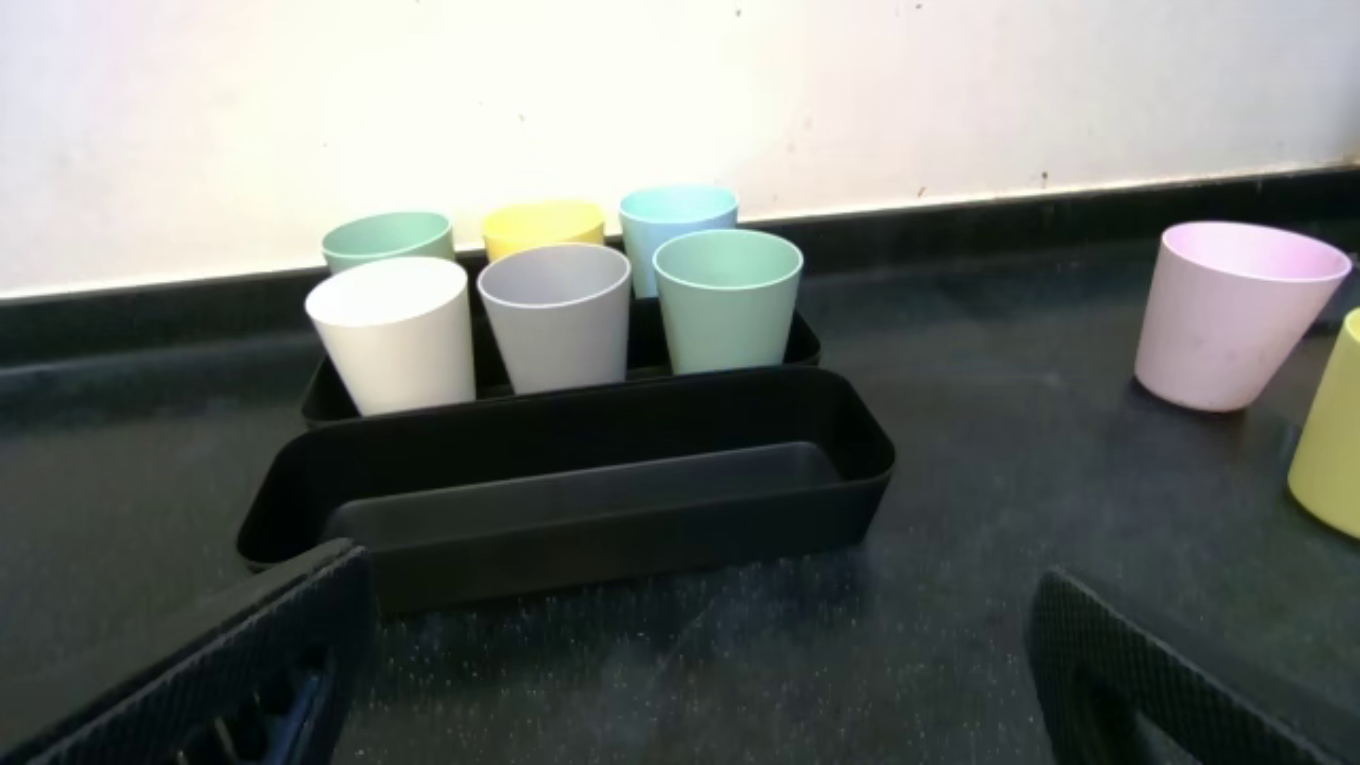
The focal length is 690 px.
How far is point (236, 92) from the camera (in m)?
0.41
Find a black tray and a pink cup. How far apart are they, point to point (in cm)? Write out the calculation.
Black tray: at (566, 494), depth ≈ 33.5 cm
Pink cup: at (1231, 313), depth ≈ 33.2 cm
Difference in the image plane ≈ 33.5 cm
Depth difference = 33.5 - 33.2 = 0.3 cm
Total distance = sqrt(difference in the image plane^2 + depth difference^2) = sqrt(33.5^2 + 0.3^2) = 33.5 cm
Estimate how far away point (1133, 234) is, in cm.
54.1
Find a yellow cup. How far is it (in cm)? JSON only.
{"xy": [1333, 426], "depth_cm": 29.0}
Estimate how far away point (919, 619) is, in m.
0.27
